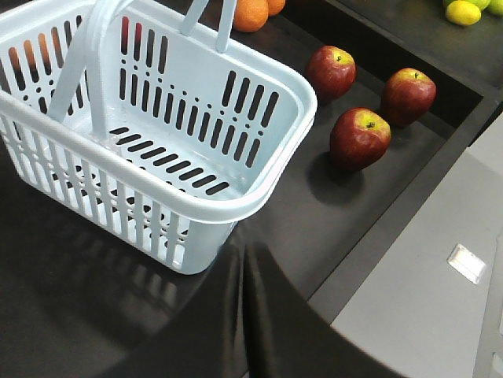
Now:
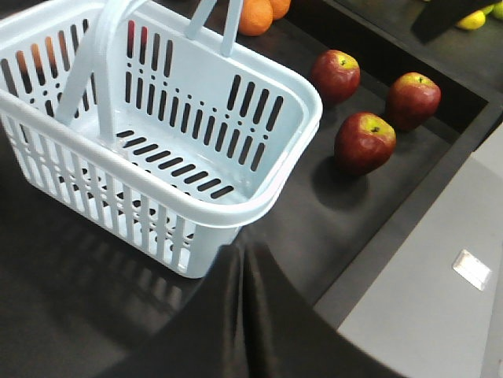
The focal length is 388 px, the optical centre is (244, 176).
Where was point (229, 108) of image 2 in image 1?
[224, 104]
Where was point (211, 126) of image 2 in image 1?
[206, 122]
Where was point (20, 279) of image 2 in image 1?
[15, 276]
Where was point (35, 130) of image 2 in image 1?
[28, 127]
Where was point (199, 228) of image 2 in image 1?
[193, 224]
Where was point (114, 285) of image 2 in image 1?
[109, 282]
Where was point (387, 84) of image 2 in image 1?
[383, 80]
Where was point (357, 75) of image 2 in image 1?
[352, 71]
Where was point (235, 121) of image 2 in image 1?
[230, 117]
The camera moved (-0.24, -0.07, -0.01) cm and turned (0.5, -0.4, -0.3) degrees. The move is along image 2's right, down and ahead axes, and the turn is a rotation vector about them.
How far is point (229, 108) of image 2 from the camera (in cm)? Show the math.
Match in image 1: (224, 104)
Lens distortion: small
With the camera's turn undone = (224, 104) rotated by (-0.5, 0.4, 0.3) degrees = (227, 107)
Parallax in x = 227 - 229 = -2 px, too small to triangulate
Estimated depth ~ 42.5 cm
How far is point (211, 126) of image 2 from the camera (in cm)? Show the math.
Match in image 1: (206, 122)
Lens distortion: small
With the camera's turn undone = (206, 122) rotated by (-0.5, 0.4, 0.3) degrees = (209, 125)
Parallax in x = 209 - 211 = -2 px, too small to triangulate
Estimated depth ~ 47.2 cm
